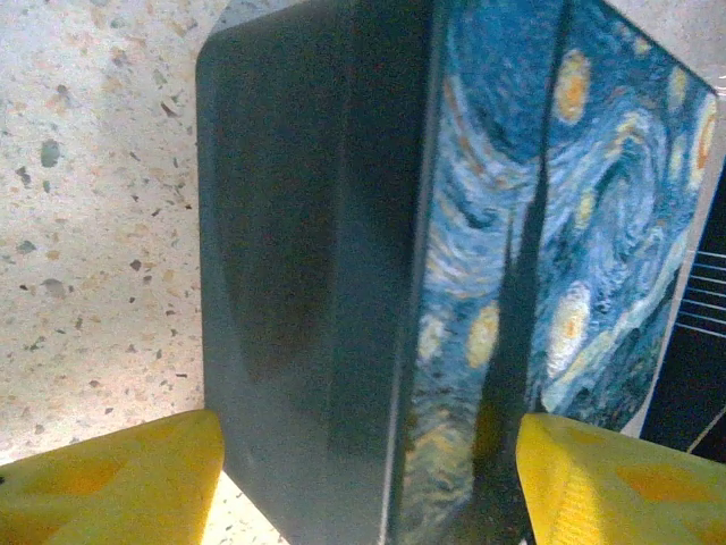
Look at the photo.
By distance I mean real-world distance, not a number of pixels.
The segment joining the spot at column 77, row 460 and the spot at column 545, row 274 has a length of 8.9 centimeters.
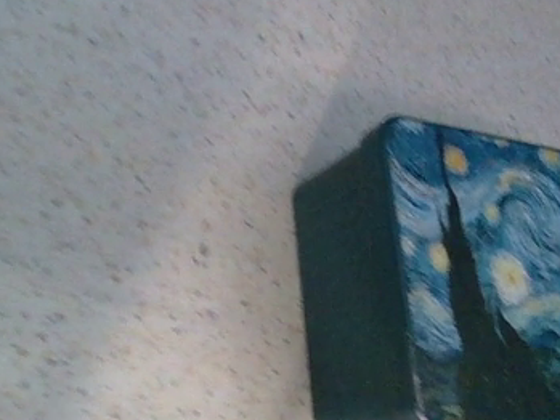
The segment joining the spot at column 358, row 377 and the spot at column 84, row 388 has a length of 10.5 centimeters.
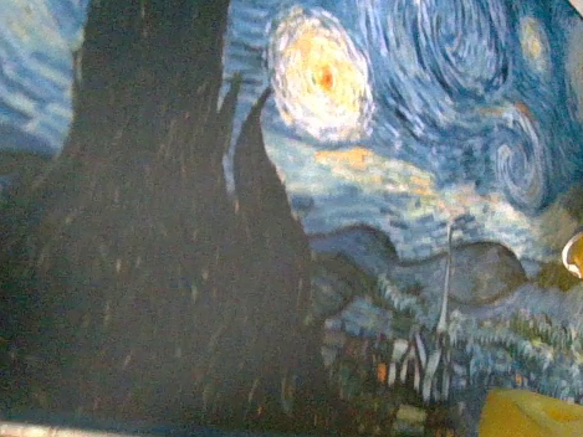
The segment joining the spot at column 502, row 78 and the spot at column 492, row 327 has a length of 5.8 centimeters.
